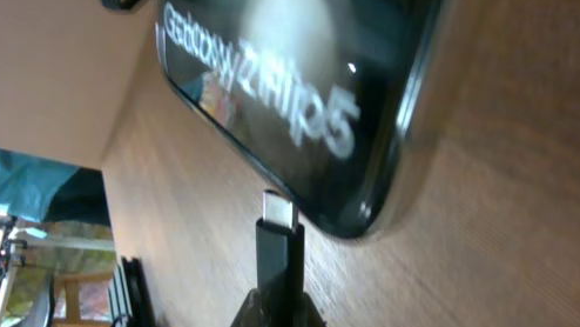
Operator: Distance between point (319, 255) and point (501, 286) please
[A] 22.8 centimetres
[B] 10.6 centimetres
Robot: [B] 10.6 centimetres
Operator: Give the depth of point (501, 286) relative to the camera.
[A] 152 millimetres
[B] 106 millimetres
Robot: [A] 152 millimetres
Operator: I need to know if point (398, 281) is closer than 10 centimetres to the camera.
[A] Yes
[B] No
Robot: [B] No
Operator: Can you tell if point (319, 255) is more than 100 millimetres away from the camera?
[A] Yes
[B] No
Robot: [A] Yes
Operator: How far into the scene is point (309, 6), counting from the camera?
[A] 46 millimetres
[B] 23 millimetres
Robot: [A] 46 millimetres
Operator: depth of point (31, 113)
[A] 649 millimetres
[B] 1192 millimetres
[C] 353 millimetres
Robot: [A] 649 millimetres
